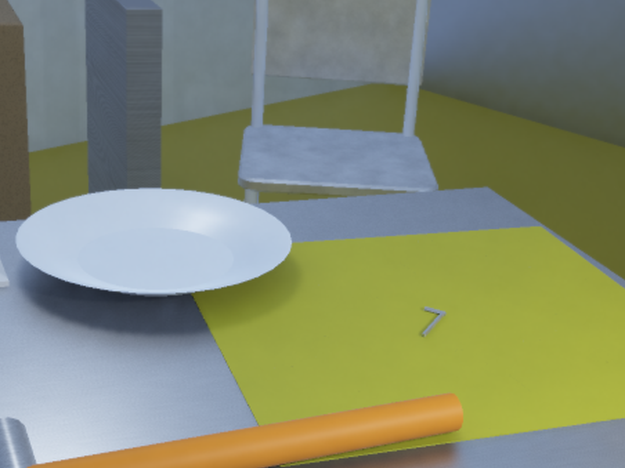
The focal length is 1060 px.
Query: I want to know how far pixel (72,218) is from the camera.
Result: About 935 millimeters.
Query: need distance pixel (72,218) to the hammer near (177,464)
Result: About 392 millimeters.
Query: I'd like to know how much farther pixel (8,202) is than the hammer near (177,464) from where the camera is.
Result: About 1393 millimeters.
